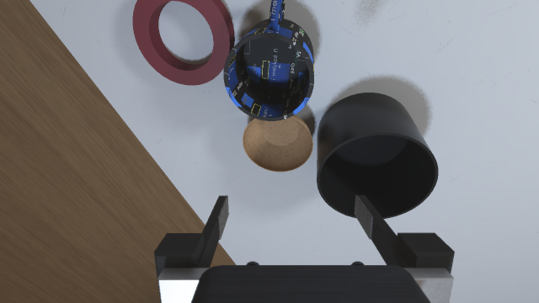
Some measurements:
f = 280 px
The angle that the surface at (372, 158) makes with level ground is 0°.
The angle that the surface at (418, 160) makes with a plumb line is 0°.
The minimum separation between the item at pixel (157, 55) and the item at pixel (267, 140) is 3 inches.
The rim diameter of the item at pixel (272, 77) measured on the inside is 3 inches.
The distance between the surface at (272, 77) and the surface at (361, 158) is 7 inches.
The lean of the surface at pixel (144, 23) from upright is 89°.
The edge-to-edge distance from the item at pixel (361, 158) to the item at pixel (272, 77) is 2 inches.
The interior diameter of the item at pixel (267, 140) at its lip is 4 inches.
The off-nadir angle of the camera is 36°.
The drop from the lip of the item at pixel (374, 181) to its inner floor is 4 inches.
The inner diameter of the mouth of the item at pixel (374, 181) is 5 inches.
